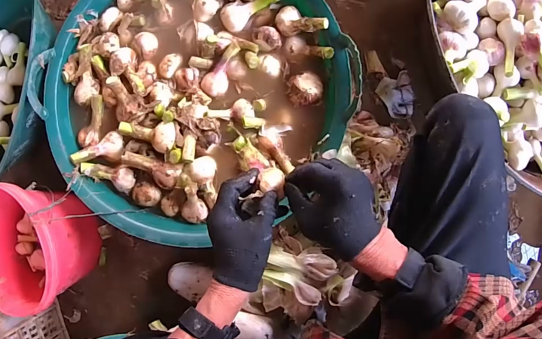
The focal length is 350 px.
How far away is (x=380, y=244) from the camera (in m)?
0.34

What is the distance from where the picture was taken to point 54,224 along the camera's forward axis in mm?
515

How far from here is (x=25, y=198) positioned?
0.49 metres

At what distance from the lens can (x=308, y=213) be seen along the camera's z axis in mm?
345

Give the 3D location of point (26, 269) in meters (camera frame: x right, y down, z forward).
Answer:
(-0.542, 0.245, 0.612)

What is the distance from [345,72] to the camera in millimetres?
523

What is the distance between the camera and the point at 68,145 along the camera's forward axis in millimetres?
563

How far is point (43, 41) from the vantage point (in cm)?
54.0

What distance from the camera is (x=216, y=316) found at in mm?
324

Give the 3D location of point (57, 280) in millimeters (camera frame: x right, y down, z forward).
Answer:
(-367, 206, 499)

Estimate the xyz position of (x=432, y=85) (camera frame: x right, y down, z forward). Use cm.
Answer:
(35.7, -17.5, 68.4)

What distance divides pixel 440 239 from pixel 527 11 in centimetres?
48.1

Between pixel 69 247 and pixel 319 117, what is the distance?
20.22 inches

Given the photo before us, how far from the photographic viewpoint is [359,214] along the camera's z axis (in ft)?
1.09

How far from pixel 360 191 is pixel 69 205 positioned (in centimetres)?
56.5

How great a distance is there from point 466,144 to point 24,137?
766 millimetres
